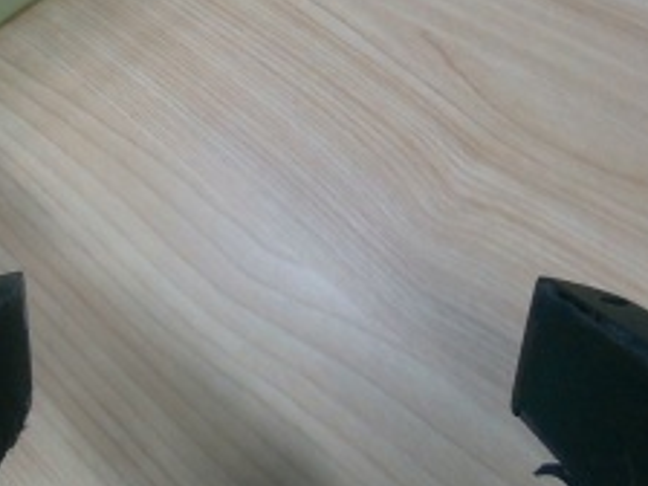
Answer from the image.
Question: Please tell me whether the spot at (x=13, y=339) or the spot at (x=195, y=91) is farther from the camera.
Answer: The spot at (x=195, y=91)

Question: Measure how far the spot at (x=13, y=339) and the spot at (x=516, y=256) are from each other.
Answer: About 14 cm

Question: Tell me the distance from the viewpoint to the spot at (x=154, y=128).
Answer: About 21 cm

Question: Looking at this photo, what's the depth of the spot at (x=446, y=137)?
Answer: About 21 cm

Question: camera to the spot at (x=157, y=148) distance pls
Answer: About 20 cm

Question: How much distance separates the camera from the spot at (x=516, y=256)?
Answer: About 19 cm

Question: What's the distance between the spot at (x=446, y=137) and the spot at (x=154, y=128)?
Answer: About 9 cm

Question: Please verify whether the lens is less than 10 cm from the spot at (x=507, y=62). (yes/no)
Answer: No

